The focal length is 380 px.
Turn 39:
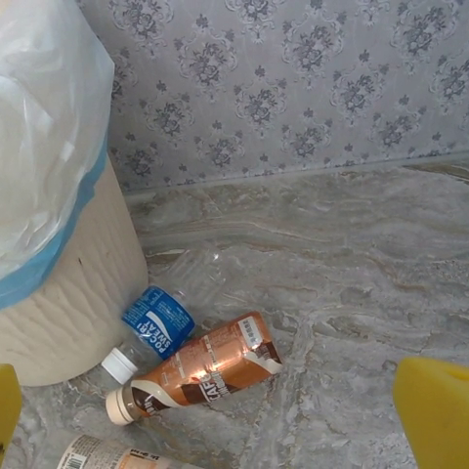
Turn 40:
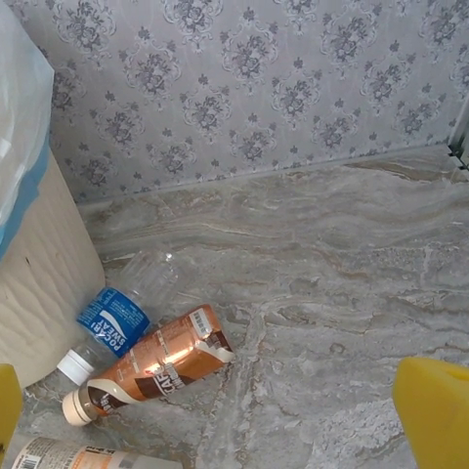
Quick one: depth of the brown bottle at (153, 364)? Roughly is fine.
34 cm
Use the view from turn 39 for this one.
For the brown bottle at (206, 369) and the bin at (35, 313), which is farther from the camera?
The brown bottle
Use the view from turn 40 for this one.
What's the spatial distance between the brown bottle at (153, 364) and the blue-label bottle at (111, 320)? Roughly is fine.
6 cm
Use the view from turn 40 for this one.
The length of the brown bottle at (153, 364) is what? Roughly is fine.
16 cm
